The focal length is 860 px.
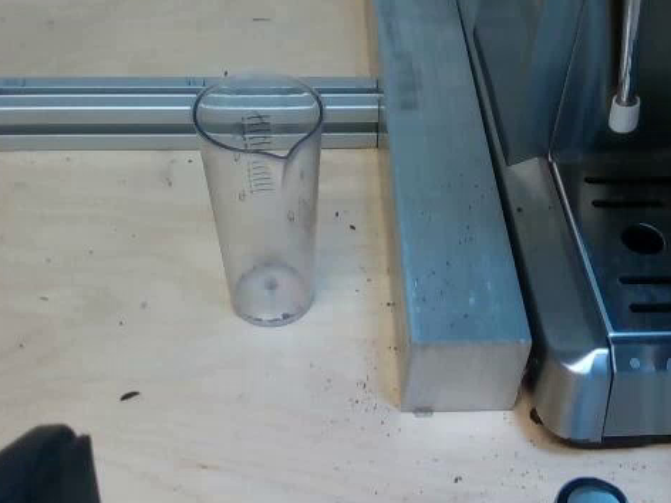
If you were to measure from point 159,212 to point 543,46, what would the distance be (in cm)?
21.7

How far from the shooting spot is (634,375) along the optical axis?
0.337 metres

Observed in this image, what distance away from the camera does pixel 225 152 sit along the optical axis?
34.2 cm

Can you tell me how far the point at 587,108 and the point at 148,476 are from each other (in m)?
0.266

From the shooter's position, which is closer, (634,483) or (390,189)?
(634,483)

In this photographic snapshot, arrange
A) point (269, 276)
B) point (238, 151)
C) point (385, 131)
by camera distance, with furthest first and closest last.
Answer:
point (385, 131), point (269, 276), point (238, 151)

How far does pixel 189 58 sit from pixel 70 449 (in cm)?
49.8

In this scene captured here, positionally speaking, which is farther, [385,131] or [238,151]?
[385,131]

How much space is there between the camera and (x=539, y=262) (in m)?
0.384

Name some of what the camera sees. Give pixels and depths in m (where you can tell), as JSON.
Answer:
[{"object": "steam wand", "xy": [627, 40], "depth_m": 0.371}, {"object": "clear measuring glass", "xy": [262, 203]}]

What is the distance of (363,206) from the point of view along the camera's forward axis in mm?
482

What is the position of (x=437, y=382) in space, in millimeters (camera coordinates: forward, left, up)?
(371, -44, -57)

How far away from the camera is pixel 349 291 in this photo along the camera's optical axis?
0.435 m

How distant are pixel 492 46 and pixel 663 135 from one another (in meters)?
0.105

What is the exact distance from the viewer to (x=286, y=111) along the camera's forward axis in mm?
375

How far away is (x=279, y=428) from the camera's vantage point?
37.7cm

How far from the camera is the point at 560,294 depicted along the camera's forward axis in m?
0.368

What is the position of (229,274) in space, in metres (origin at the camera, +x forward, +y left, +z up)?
(0.406, 0.050, -0.011)
